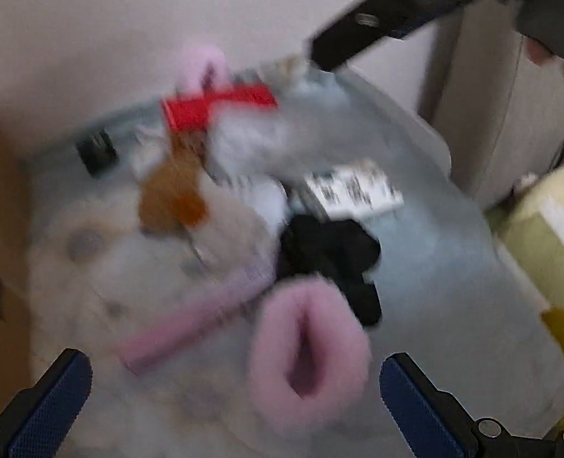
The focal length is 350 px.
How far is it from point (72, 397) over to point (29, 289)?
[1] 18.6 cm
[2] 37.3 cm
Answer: [1]
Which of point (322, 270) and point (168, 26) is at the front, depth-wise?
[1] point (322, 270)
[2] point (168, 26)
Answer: [1]
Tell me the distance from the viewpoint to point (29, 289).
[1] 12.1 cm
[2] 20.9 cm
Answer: [2]
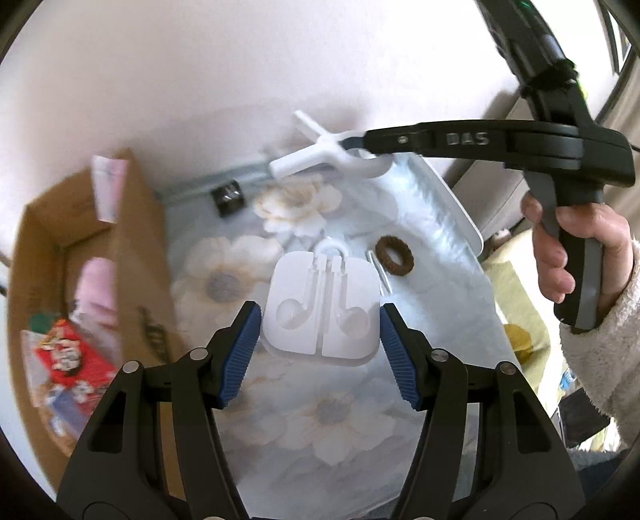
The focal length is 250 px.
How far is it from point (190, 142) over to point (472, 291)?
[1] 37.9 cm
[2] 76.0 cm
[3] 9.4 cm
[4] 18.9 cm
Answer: [1]
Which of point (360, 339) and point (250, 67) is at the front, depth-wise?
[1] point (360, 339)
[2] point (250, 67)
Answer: [1]
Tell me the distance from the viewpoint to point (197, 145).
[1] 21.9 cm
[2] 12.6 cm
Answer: [1]
